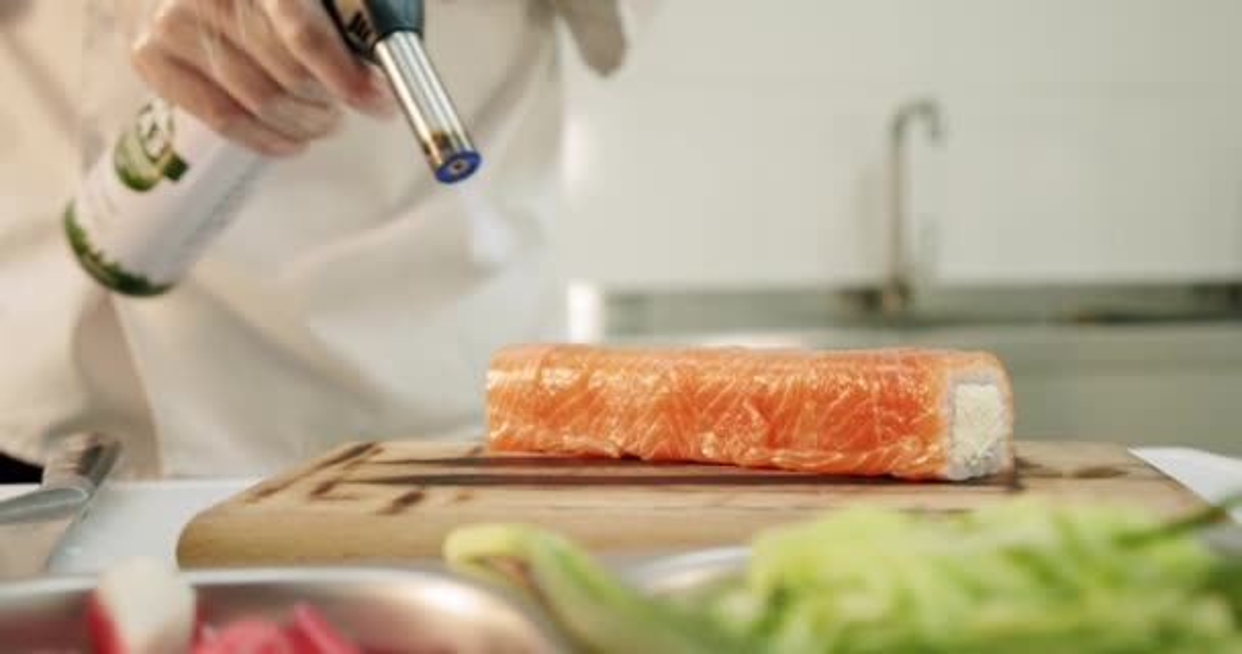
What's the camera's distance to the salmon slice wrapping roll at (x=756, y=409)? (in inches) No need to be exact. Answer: It's 27 in away.
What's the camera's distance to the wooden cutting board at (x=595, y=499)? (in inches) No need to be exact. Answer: It's 25 in away.
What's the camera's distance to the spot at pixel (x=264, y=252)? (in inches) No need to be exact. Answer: It's 34 in away.
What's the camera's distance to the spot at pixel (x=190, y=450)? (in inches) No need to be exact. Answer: It's 33 in away.
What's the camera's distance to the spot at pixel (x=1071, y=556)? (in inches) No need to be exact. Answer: It's 17 in away.
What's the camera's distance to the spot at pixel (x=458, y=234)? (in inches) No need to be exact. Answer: It's 35 in away.
